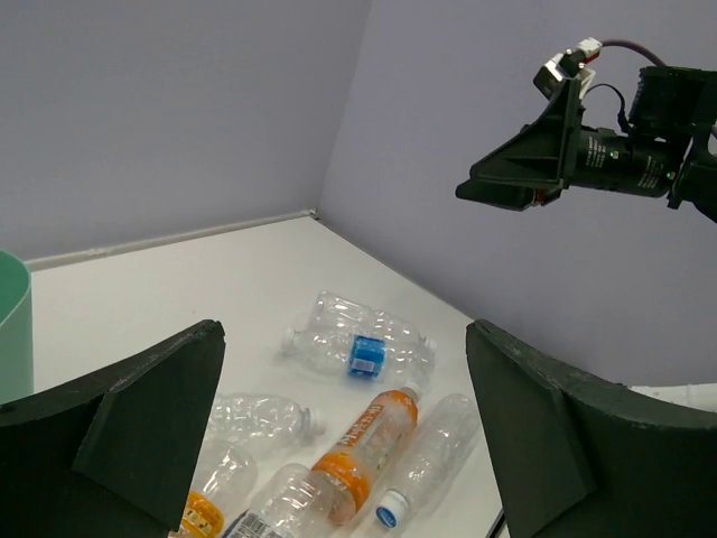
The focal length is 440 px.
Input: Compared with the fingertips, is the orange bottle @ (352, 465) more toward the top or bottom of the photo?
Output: Bottom.
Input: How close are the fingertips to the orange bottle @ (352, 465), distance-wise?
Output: 35.2 centimetres.
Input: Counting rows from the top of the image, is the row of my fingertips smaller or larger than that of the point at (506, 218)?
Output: Larger.
